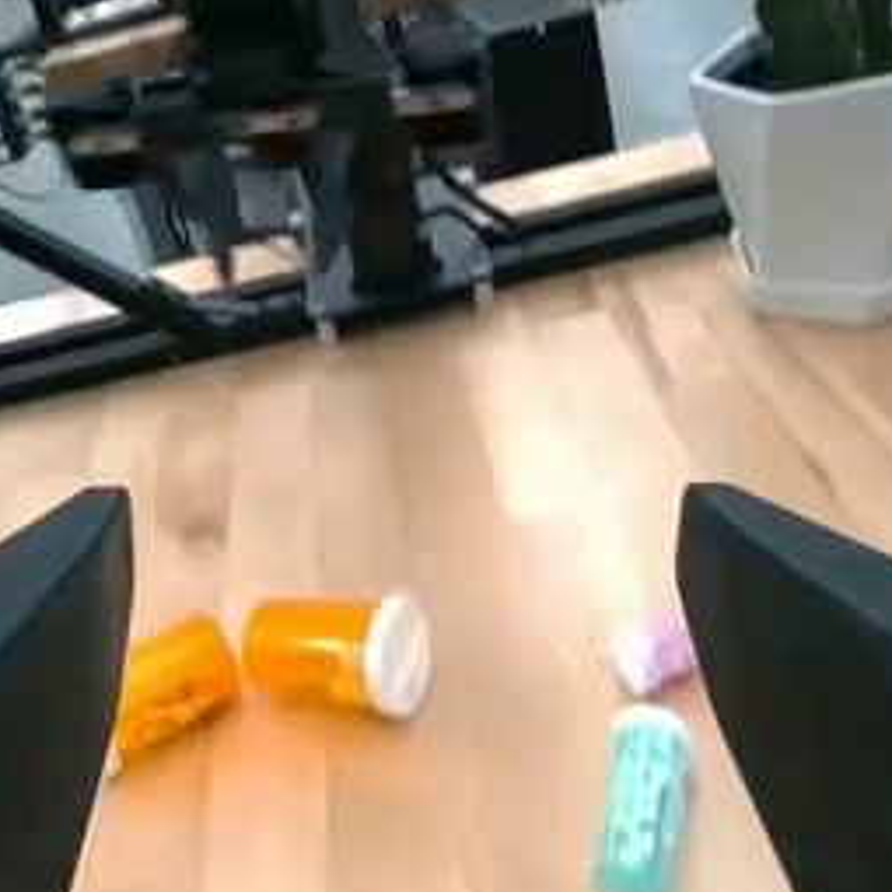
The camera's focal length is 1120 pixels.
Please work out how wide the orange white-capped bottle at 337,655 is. 1.6 inches
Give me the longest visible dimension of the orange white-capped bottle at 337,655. 3.1 inches
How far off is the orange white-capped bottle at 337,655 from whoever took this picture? 17.8 inches
